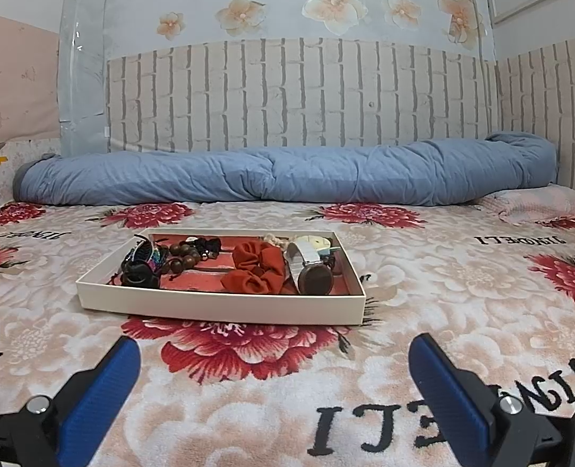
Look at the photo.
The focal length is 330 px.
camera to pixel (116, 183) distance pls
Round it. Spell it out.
ninety-three centimetres

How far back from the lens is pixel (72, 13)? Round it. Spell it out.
one hundred seven centimetres

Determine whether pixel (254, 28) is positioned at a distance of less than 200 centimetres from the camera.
yes

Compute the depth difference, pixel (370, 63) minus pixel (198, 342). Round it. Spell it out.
ninety-three centimetres

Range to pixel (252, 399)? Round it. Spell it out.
twenty-three centimetres

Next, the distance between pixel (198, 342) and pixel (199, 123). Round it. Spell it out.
one hundred twenty centimetres

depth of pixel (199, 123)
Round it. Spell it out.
one hundred thirty centimetres

